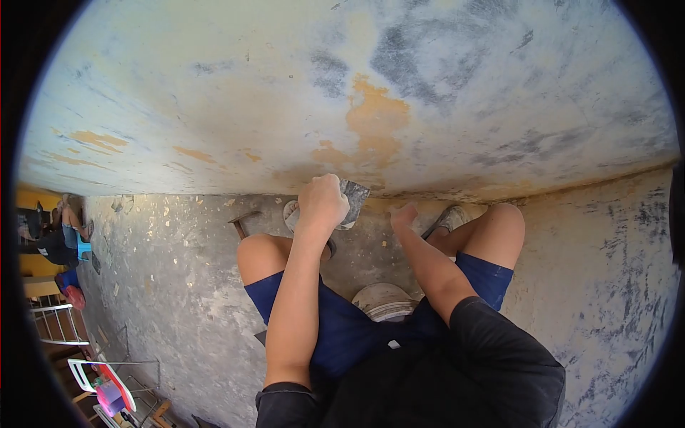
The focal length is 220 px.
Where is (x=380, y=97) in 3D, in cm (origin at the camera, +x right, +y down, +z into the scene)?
(2.9, -11.7, 19.6)

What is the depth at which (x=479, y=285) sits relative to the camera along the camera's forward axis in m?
0.374

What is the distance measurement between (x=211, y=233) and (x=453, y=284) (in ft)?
3.237

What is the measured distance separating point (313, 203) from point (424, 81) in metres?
0.233

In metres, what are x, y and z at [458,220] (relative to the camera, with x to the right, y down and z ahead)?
(0.442, 0.026, 0.832)

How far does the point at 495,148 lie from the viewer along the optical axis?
276mm

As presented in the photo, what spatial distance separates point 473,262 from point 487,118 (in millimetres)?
306

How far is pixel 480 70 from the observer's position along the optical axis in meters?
0.129

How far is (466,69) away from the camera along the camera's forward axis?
133mm

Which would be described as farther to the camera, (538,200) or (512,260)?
(538,200)

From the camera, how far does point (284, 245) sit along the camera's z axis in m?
0.397

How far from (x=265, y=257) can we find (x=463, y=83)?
1.206 ft

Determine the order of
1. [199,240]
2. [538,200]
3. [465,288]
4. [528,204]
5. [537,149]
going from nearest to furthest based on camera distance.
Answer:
[537,149], [465,288], [538,200], [528,204], [199,240]

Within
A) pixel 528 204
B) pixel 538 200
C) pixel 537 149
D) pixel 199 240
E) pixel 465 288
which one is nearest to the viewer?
pixel 537 149

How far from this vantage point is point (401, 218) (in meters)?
0.626

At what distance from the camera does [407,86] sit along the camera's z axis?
17.4 centimetres

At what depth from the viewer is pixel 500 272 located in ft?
1.158

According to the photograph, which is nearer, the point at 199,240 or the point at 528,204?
the point at 528,204

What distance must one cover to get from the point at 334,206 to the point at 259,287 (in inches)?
7.75

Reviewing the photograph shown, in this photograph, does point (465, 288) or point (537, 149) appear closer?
point (537, 149)

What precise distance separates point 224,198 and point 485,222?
1.000m

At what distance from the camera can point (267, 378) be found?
10.12 inches

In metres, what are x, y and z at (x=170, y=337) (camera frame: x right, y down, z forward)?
(-1.110, 0.753, 0.836)
